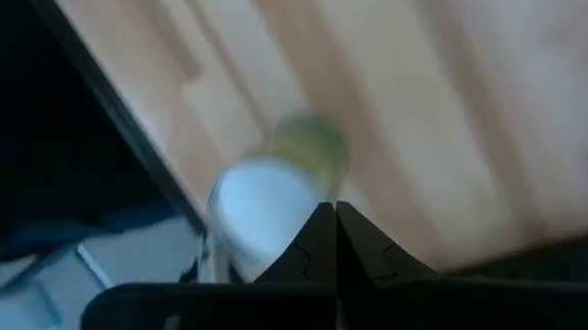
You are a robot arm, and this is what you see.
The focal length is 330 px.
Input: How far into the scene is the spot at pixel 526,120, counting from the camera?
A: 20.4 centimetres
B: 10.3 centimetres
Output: A
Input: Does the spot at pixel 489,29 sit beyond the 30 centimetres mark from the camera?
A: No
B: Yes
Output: A
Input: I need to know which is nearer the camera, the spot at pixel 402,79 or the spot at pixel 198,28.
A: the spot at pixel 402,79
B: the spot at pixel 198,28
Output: A
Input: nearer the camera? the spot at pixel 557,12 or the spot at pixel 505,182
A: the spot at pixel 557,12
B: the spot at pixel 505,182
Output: A
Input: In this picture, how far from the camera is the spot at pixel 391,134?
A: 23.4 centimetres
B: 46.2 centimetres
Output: A
